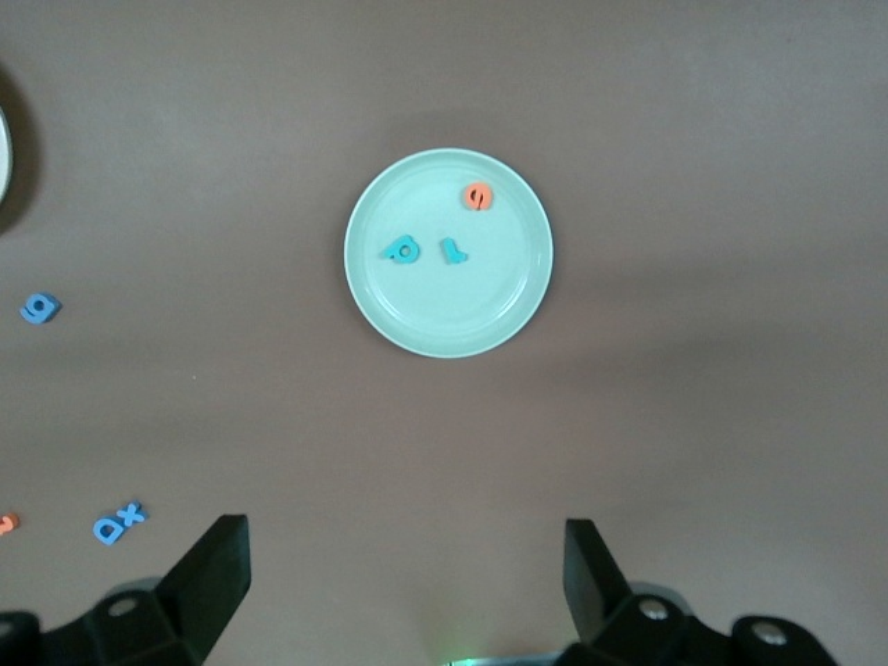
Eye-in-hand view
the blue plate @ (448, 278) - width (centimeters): 20
